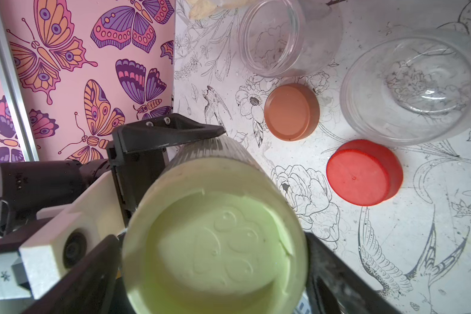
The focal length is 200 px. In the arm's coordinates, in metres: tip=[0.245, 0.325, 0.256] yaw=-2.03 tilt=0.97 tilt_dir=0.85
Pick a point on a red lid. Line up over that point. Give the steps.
Red lid: pixel (363, 167)
Where the gripper would land: (209, 247)
Gap right in the picture ≈ -0.007 m, after correcting for the viewing angle (in raw pixels, the point is right of the landing spot)
Gap up in the picture ≈ -0.019 m, after correcting for the viewing angle (in raw pixels, the point is above the landing spot)
Picture right, in the arm's axes = (cos(yaw), sin(yaw)) = (cos(-2.03), sin(-2.03)) = (-0.443, -0.896)
Picture up, in the arm's axes = (-sin(yaw), cos(yaw)) = (0.896, -0.443)
Move = gap right × picture right + gap up × picture up = -0.007 × (-0.443, -0.896) + (-0.019) × (0.896, -0.443) = (-0.014, 0.015) m
Goal = tip + move = (0.245, 0.325) + (-0.014, 0.015) = (0.231, 0.340) m
Distance to move = √((-0.014)² + 0.015²) = 0.021 m
Lined up before moving (within 0.02 m)? 0.021 ≥ 0.02, so no
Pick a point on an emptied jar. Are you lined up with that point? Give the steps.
Emptied jar: pixel (289, 33)
Where the gripper would land: (209, 247)
Gap right in the picture ≈ -0.064 m, after correcting for the viewing angle (in raw pixels, the point is right of the landing spot)
Gap up in the picture ≈ 0.111 m
Picture right, in the arm's axes = (cos(yaw), sin(yaw)) = (cos(-2.03), sin(-2.03)) = (-0.443, -0.896)
Picture up, in the arm's axes = (-sin(yaw), cos(yaw)) = (0.896, -0.443)
Move = gap right × picture right + gap up × picture up = -0.064 × (-0.443, -0.896) + 0.111 × (0.896, -0.443) = (0.128, 0.008) m
Goal = tip + move = (0.245, 0.325) + (0.128, 0.008) = (0.373, 0.333) m
Distance to move = √(0.128² + 0.008²) = 0.128 m
Lined up (within 0.02 m)? 0.128 ≥ 0.02, so no
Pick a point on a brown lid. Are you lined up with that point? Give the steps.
Brown lid: pixel (291, 106)
Where the gripper would land: (209, 247)
Gap right in the picture ≈ -0.109 m, after correcting for the viewing angle (in raw pixels, the point is right of the landing spot)
Gap up in the picture ≈ 0.033 m
Picture right, in the arm's axes = (cos(yaw), sin(yaw)) = (cos(-2.03), sin(-2.03)) = (-0.443, -0.896)
Picture up, in the arm's axes = (-sin(yaw), cos(yaw)) = (0.896, -0.443)
Move = gap right × picture right + gap up × picture up = -0.109 × (-0.443, -0.896) + 0.033 × (0.896, -0.443) = (0.078, 0.083) m
Goal = tip + move = (0.245, 0.325) + (0.078, 0.083) = (0.323, 0.408) m
Distance to move = √(0.078² + 0.083²) = 0.114 m
Lined up (within 0.02 m)? 0.114 ≥ 0.02, so no
